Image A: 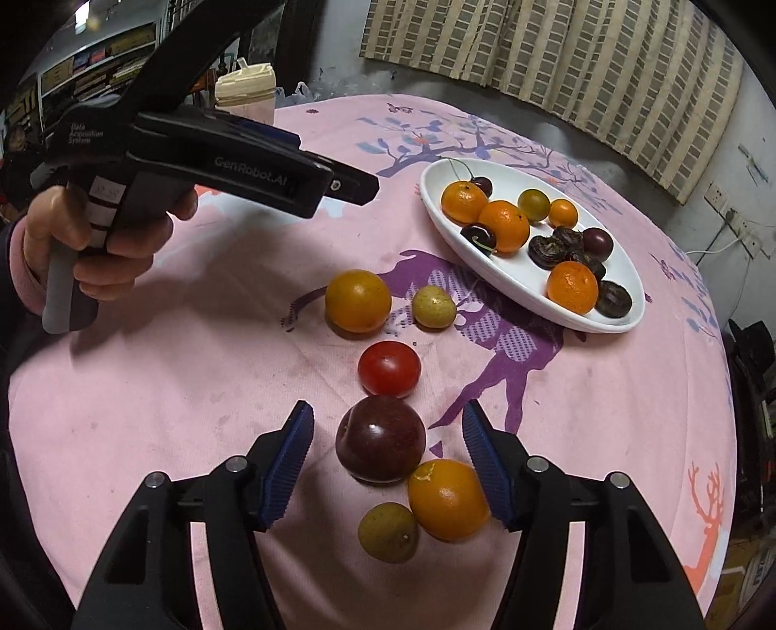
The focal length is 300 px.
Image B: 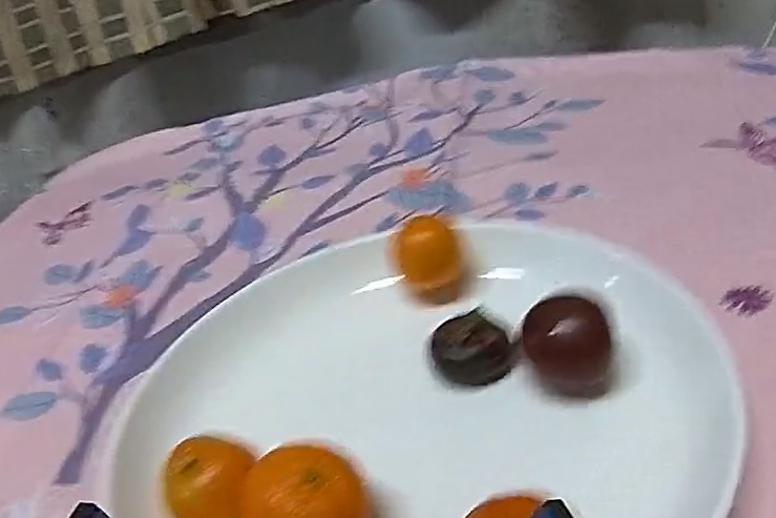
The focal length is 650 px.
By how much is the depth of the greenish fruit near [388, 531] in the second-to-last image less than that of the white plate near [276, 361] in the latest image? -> 230 mm
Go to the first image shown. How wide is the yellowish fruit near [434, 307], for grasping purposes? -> Roughly 26 mm
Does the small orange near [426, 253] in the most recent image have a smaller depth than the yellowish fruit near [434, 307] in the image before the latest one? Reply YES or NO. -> NO
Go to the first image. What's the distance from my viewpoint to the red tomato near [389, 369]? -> Roughly 140 mm
